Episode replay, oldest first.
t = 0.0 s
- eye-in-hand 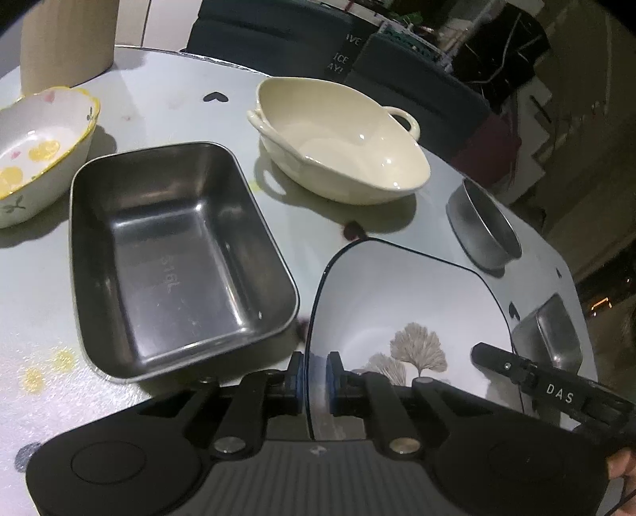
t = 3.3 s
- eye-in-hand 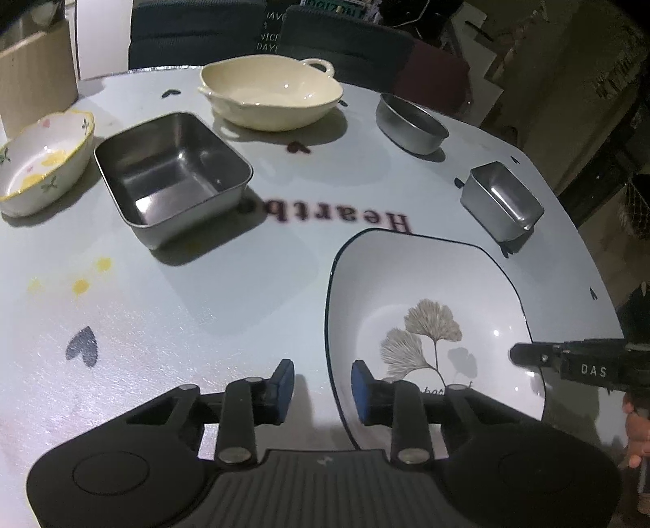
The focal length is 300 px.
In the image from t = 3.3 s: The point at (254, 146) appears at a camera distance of 12.1 inches.
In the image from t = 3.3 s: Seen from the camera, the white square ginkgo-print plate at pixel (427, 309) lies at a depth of 9.9 inches.
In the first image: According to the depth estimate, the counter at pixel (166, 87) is 10.2 inches from the camera.
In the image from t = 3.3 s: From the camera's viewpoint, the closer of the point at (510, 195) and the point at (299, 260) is the point at (299, 260).
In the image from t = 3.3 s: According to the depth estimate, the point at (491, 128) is 88.3 inches from the camera.
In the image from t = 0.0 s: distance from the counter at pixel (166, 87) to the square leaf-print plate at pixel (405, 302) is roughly 14.0 inches
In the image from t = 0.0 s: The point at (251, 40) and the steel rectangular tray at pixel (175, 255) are 28.4 inches apart.
